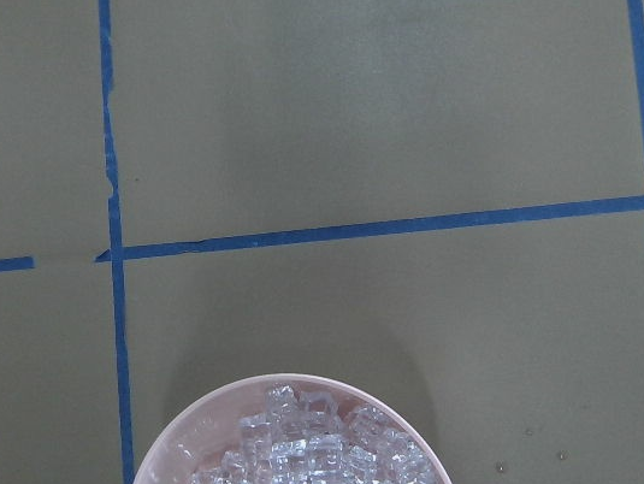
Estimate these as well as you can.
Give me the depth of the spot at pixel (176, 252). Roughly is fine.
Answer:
Around 441 millimeters.
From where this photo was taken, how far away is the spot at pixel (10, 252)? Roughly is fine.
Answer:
Around 463 millimeters.
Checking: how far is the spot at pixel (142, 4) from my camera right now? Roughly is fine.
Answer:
Around 460 millimeters.
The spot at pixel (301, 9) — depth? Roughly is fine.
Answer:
Around 439 millimeters.
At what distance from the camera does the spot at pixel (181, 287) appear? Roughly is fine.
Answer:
Around 439 millimeters.
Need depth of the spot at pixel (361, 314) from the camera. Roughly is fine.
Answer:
Around 415 millimeters.
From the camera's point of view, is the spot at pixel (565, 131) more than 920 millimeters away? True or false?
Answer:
False.
